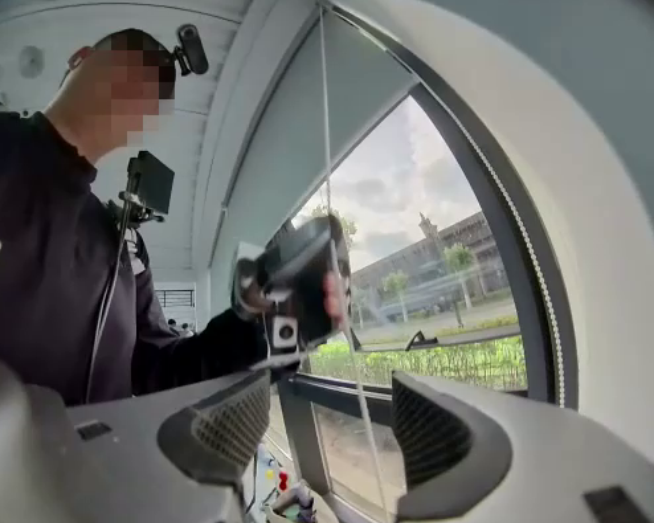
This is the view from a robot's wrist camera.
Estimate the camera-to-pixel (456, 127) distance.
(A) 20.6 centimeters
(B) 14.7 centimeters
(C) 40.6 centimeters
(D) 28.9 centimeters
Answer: D
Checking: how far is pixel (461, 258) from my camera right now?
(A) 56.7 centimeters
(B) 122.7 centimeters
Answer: A
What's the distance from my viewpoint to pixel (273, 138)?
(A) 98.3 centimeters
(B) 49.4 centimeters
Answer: A
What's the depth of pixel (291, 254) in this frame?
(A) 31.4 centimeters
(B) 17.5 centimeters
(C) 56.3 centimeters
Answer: B
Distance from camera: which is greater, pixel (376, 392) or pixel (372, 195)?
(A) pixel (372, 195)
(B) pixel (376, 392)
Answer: A
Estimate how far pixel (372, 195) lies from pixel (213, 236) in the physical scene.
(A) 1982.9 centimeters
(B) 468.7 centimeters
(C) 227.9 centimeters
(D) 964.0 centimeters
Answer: C
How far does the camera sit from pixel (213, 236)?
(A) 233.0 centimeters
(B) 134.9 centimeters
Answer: A
